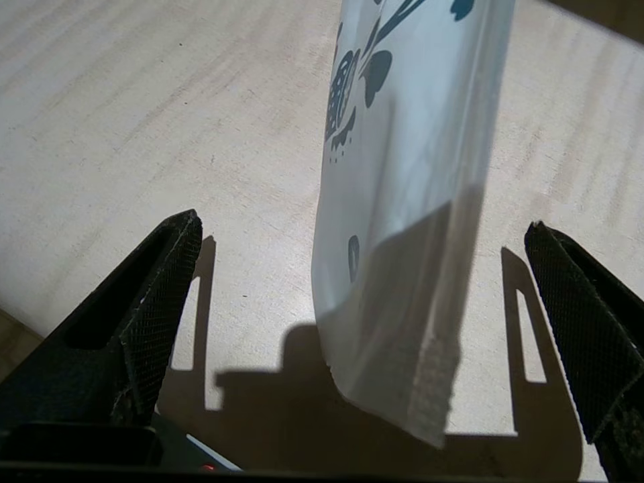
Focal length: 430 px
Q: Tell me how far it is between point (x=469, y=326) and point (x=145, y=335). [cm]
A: roughly 9.7 cm
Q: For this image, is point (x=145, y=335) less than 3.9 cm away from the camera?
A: no
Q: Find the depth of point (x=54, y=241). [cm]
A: roughly 14.5 cm
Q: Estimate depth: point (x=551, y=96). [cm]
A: roughly 16.2 cm
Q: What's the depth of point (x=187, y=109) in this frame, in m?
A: roughly 0.158 m
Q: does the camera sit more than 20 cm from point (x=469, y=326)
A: no
